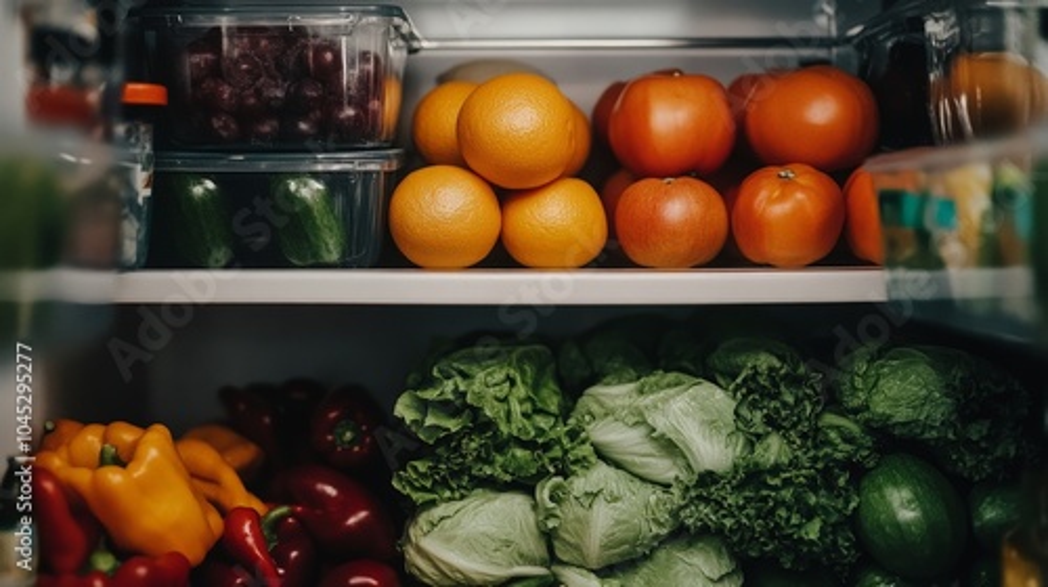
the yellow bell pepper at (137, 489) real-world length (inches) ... 5
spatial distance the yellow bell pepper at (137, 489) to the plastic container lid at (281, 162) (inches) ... 9
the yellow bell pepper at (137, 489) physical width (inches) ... 3
